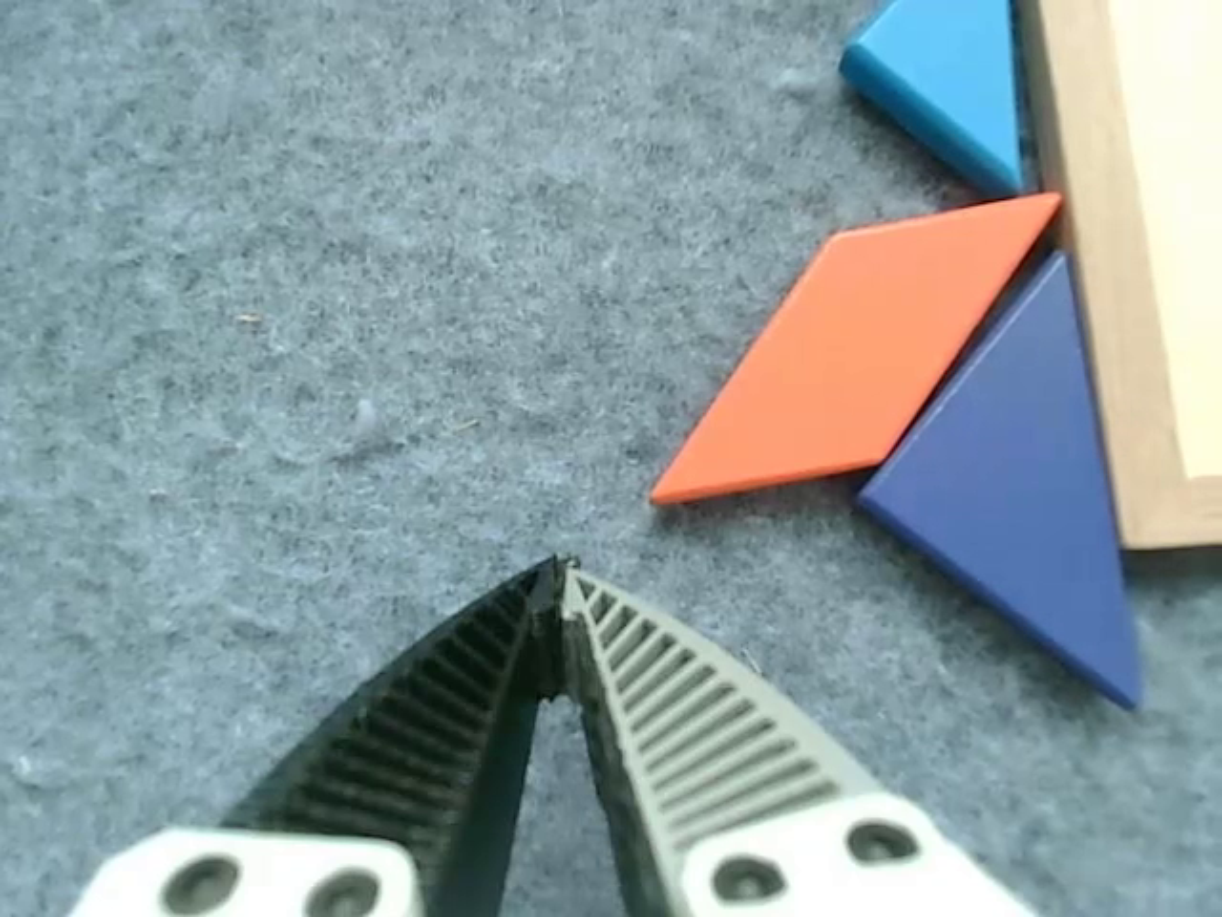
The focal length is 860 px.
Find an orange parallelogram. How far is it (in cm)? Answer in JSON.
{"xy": [860, 344], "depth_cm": 12.5}
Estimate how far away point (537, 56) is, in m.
0.145
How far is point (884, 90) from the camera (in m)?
0.131
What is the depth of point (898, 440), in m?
0.125
